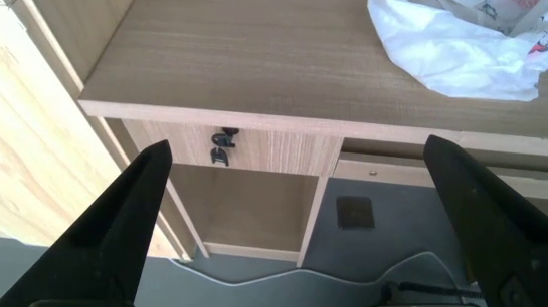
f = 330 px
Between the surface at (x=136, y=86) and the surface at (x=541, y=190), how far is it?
Estimated: 57.9 centimetres.

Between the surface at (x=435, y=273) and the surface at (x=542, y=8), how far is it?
Estimated: 78.5 centimetres.

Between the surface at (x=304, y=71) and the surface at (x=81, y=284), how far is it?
Estimated: 38.0 centimetres.

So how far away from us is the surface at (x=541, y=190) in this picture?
Estimated at 49.1 centimetres.

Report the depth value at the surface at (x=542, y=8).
42.6 centimetres from the camera.

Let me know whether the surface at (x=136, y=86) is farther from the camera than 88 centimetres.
no

